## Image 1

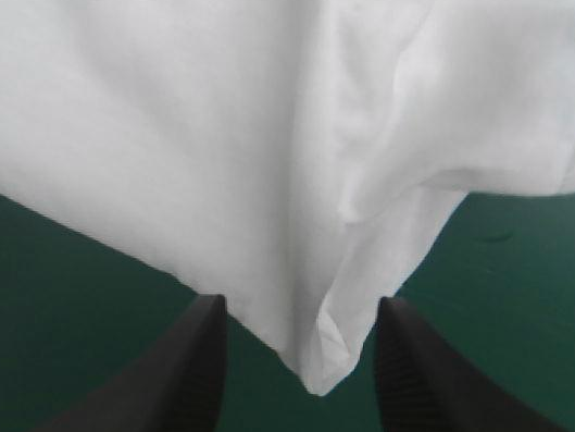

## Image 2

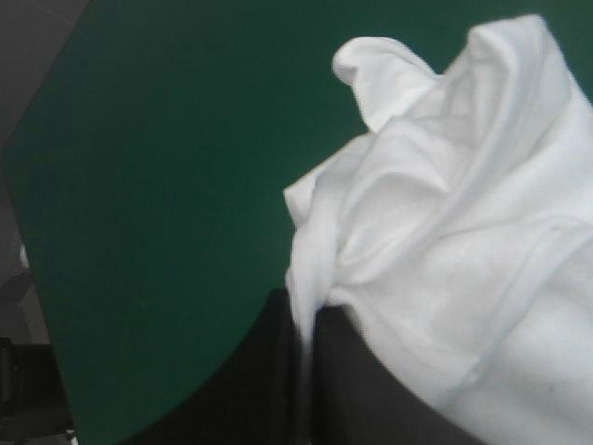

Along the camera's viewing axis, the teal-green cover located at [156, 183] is 40.1 cm out.
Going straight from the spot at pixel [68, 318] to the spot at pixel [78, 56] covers 29.4 cm.
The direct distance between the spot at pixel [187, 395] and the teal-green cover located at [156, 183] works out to 17.3 cm.
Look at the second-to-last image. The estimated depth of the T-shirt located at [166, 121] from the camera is 15.0 cm.
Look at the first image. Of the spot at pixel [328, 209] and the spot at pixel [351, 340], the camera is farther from the spot at pixel [351, 340].
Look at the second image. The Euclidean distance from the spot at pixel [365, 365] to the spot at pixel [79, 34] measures 57.9 cm.
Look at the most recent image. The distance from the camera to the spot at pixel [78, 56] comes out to 52.7 cm.
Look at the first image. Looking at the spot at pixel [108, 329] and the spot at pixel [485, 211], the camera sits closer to the spot at pixel [485, 211].
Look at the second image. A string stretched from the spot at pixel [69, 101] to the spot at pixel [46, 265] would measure 18.4 cm.
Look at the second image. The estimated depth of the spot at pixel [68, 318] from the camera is 43.9 cm.
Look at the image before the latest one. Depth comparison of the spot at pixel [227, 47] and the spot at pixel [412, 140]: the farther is the spot at pixel [227, 47].
